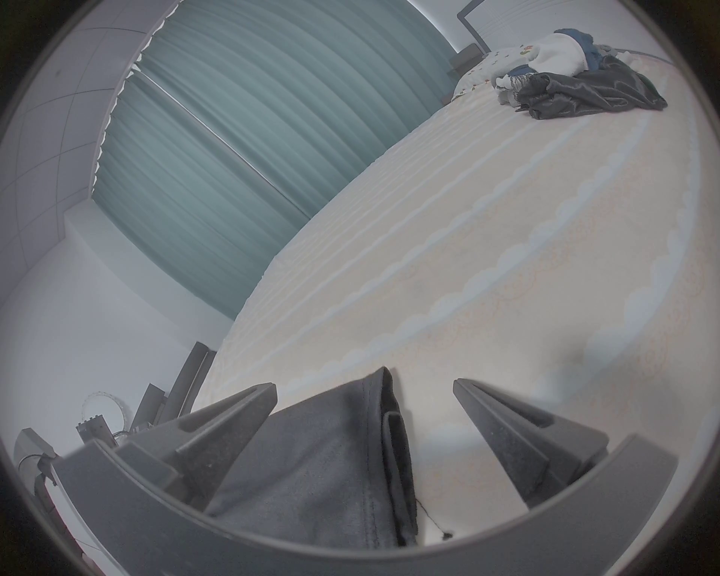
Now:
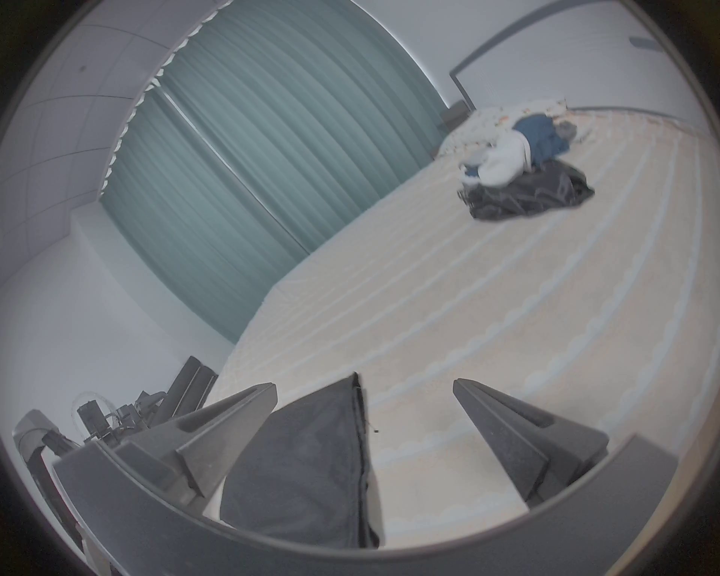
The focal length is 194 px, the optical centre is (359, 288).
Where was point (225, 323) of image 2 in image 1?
[228, 303]
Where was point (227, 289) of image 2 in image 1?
[228, 268]
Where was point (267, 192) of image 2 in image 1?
[261, 156]
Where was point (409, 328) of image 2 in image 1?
[502, 257]
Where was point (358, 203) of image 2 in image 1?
[363, 158]
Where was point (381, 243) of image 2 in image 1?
[400, 174]
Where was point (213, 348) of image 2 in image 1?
[220, 332]
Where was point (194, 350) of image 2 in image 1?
[200, 335]
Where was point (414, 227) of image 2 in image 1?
[447, 146]
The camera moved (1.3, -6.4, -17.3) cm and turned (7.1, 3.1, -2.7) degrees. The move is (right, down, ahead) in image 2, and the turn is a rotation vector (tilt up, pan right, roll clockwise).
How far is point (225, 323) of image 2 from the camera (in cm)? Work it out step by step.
Match in image 1: (228, 303)
Lens distortion: too large to triangulate
Depth: about 204.3 cm
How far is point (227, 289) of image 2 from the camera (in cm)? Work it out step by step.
Match in image 1: (228, 268)
Lens distortion: too large to triangulate
Depth: about 182.2 cm
